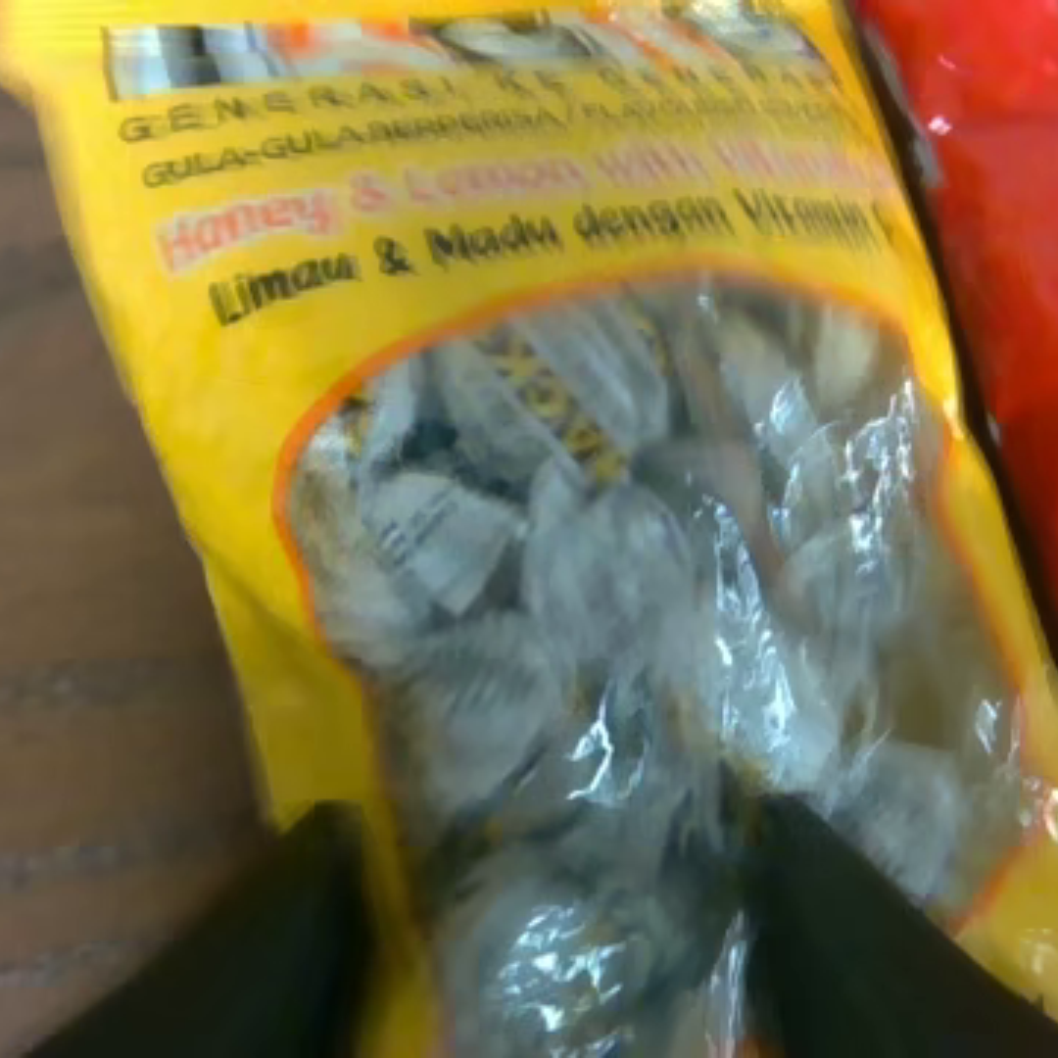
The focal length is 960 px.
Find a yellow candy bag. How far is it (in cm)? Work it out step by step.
Position in the image: (501, 239)
Edges: (239, 666), (957, 386)
Size in the image = sqrt((957 - 239)^2 + (666 - 386)^2) = 771 px
Real size: about 8.2 cm
Depth = focal length * real size / size in the image = 960 * 8.2 / 771 = 10.2 cm
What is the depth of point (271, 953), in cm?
6.9
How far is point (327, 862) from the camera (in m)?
0.08
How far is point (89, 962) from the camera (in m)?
0.10
